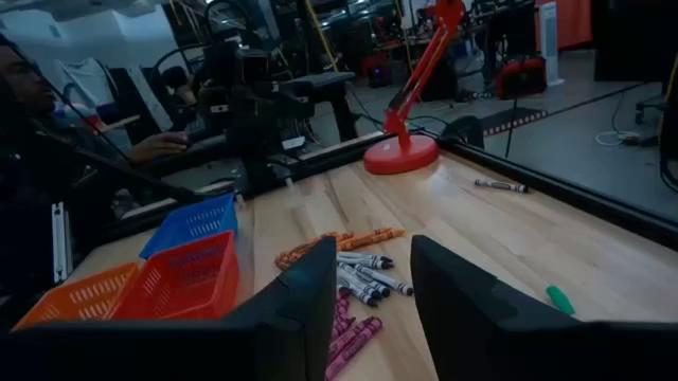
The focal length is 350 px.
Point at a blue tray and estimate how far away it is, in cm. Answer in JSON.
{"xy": [206, 218], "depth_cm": 58.7}
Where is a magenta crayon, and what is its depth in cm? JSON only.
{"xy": [373, 327], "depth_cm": 30.5}
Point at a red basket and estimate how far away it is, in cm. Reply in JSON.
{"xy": [184, 286], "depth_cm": 44.8}
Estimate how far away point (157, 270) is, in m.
0.430
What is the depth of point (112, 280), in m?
0.435
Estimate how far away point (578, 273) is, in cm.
30.6
